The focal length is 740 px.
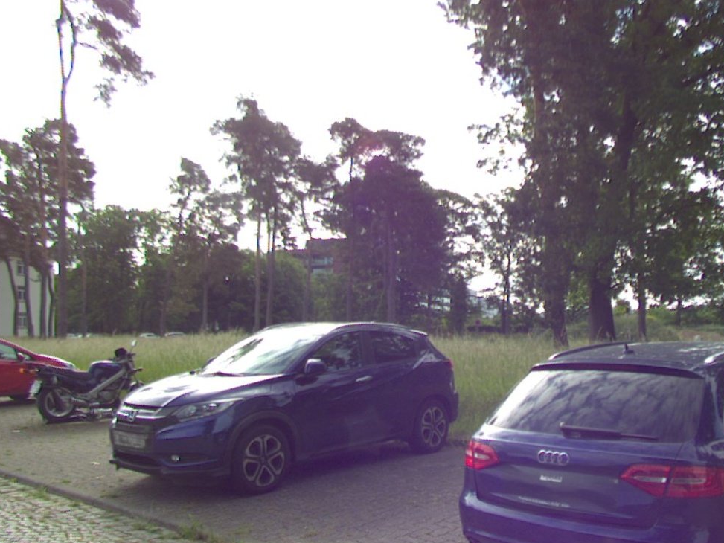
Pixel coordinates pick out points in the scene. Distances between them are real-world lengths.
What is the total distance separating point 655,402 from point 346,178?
64.1m

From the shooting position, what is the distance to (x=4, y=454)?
376 inches

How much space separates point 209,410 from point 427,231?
59.9 metres

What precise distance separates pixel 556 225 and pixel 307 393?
19.3 metres

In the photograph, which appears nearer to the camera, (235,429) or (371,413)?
(235,429)

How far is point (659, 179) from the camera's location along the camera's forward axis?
30969 millimetres

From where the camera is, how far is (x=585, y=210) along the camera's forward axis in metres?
25.5

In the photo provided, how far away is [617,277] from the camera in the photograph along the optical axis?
27646 mm

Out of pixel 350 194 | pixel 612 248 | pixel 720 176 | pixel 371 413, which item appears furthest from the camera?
pixel 350 194

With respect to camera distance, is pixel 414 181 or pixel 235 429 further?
pixel 414 181

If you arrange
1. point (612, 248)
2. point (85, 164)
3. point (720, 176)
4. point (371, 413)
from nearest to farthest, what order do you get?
point (371, 413) → point (720, 176) → point (612, 248) → point (85, 164)

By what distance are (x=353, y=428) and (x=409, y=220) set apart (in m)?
53.2

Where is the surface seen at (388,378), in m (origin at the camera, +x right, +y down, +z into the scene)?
(0.30, 1.17, 8.28)

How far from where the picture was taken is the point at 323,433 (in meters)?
7.49

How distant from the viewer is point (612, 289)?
108 feet

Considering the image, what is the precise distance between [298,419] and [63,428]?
6359 millimetres

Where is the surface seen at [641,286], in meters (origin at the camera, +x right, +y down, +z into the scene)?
(12.23, 0.63, 31.59)

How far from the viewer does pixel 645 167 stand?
26890 mm

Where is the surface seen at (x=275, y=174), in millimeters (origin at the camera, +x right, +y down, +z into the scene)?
(-6725, -7426, 60441)

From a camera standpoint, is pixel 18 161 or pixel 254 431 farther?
pixel 18 161

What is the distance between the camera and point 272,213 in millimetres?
67192

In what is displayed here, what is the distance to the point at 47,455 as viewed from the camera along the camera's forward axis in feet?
31.3

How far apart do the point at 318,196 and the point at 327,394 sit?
61.6m
